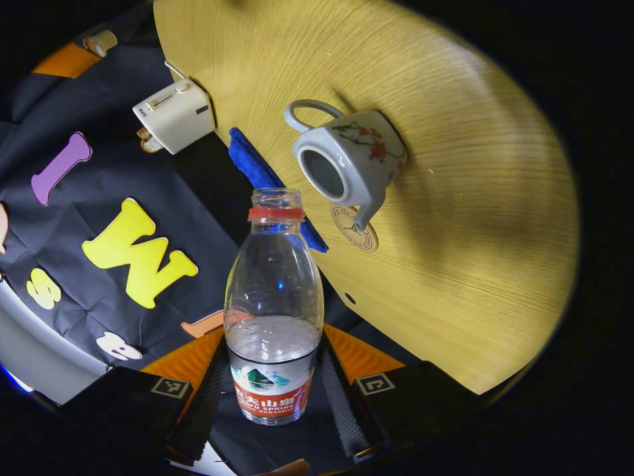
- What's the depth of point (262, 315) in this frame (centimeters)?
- Maybe 10 centimeters.
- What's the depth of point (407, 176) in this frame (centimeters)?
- Maybe 15 centimeters.
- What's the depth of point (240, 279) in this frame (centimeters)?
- Maybe 10 centimeters.
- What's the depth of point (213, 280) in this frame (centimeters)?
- Maybe 65 centimeters.
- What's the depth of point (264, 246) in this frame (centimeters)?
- Maybe 11 centimeters.
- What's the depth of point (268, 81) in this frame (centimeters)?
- Maybe 19 centimeters.
